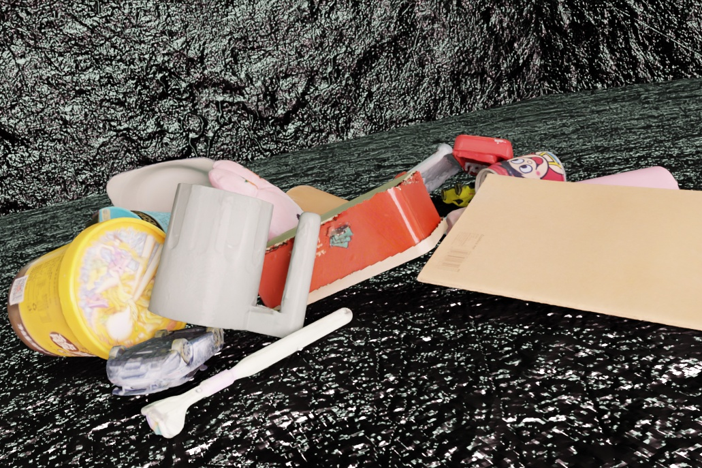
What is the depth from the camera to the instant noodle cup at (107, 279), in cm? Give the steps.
Edge pixels: (11, 324), (185, 324)
Physical size across the line of sight ≈ 15.0 cm
Size in pixels = 185 − 11 = 174 px
Focal length ≈ 620 px
Distance from the camera = focal length × physical size / size in pixels = 620 × 15.0 / 174 = 53.4 cm
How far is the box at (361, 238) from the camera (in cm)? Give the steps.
Edge pixels: (259, 293), (434, 204)
Physical size across the line of sight ≈ 17.3 cm
Size in pixels = √((434 − 259)² + (293 − 204)²) = 196 px
Distance from the camera = focal length × physical size / size in pixels = 620 × 17.3 / 196 = 54.7 cm
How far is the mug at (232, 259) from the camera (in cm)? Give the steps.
Edge pixels: (162, 250), (310, 285)
Physical size across the line of sight ≈ 12.2 cm
Size in pixels = √((310 − 162)² + (285 − 250)²) = 152 px
Distance from the camera = focal length × physical size / size in pixels = 620 × 12.2 / 152 = 49.8 cm
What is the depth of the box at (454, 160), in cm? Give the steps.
Edge pixels: (422, 181), (509, 141)
Physical size across the line of sight ≈ 13.6 cm
Size in pixels = √((509 − 422)² + (181 − 141)²) = 96 px
Distance from the camera = focal length × physical size / size in pixels = 620 × 13.6 / 96 = 87.8 cm
